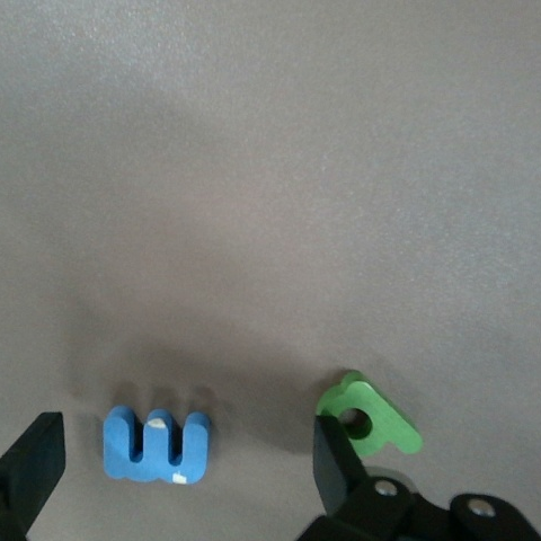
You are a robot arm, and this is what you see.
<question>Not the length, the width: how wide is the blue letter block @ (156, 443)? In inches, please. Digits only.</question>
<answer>1</answer>
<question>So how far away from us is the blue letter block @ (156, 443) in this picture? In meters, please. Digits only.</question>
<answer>0.15</answer>
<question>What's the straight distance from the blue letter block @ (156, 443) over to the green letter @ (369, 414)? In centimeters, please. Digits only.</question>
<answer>7</answer>
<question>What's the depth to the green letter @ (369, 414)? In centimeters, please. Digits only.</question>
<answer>14</answer>
